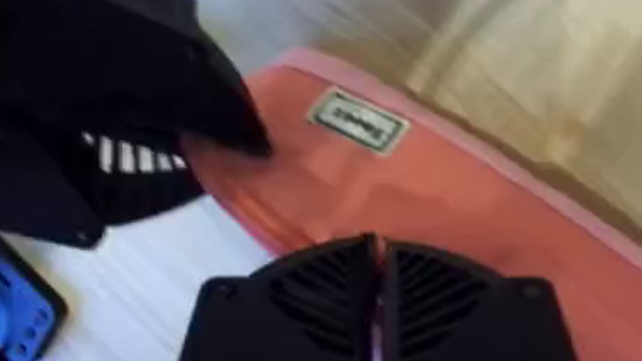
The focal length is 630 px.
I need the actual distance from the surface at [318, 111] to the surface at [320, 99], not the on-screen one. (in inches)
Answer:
approx. 0.3 in
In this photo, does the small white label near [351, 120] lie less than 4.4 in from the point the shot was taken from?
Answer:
nope
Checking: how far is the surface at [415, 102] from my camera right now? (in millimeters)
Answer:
approx. 264 mm
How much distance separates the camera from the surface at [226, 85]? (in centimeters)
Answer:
approx. 20.2 cm
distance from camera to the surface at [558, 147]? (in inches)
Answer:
approx. 10.0 in
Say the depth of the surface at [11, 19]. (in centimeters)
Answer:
approx. 16.4 cm
